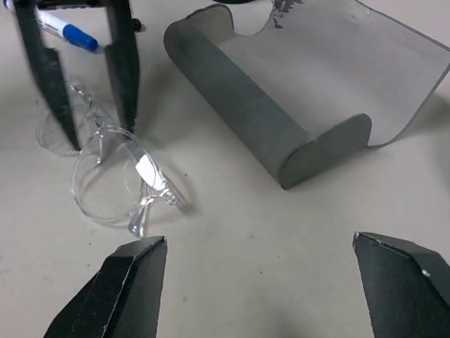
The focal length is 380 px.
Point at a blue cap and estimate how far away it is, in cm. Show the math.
Location: (74, 34)
Endpoints: (63, 29), (97, 46)
Span in the image = √((97 - 63)² + (46 - 29)²) = 38 px
Actual span ≈ 2.8 cm
Depth = focal length · actual span / span in the image = 380 · 2.8 / 38 = 28.0 cm
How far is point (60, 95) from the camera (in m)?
0.197
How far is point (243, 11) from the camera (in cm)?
31.8
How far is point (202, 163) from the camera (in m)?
0.211
